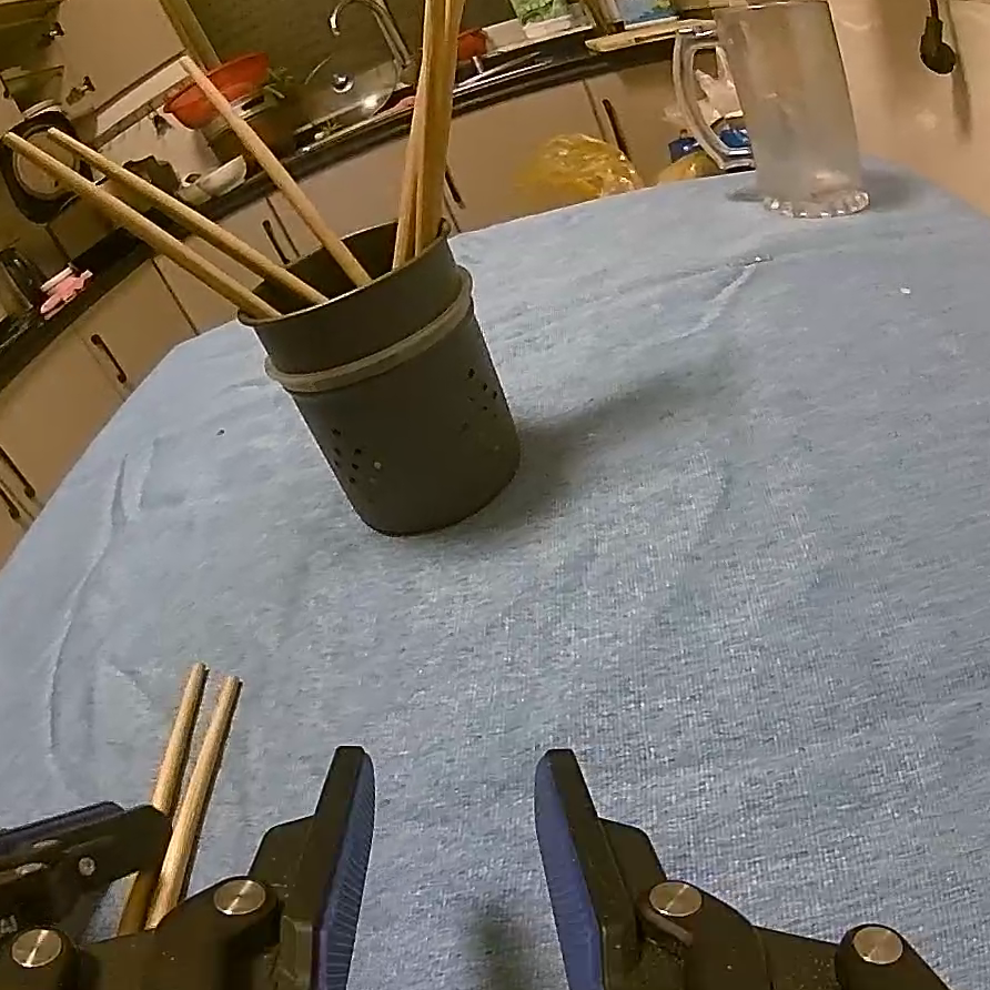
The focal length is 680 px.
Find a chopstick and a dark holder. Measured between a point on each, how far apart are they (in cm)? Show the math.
Chopstick: pixel (335, 246), depth ≈ 24.2 cm
Dark holder: pixel (391, 376), depth ≈ 21.3 cm
Offset in the image plane ≈ 7.1 cm
Depth offset = 24.2 − 21.3 = 2.9 cm
Straight-line distance = √(offset in the image plane² + depth offset²) = √(7.1² + 2.9²) = 7.7 cm
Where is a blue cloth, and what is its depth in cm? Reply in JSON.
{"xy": [840, 497], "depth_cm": 19.5}
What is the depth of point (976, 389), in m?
0.200
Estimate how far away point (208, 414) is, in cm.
44.5
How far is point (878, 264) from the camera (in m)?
0.283
